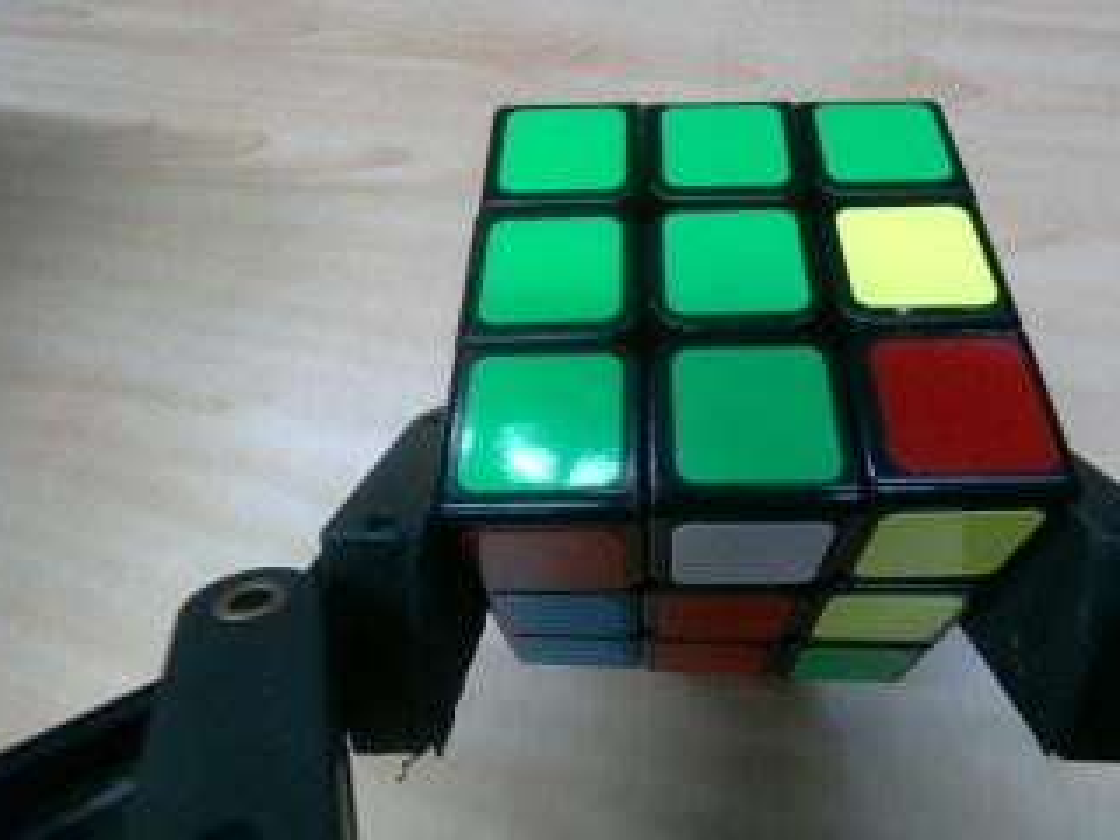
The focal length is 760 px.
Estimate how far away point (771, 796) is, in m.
0.125
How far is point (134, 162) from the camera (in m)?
0.236
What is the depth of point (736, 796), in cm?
12.5
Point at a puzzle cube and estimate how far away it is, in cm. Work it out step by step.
Position in the image: (757, 453)
Endpoints: (453, 392), (1044, 392)
Apparent span = 1044 − 453 = 591 px
True span ≈ 5.4 cm
Depth = focal length × true span / apparent span = 760 × 5.4 / 591 = 6.9 cm
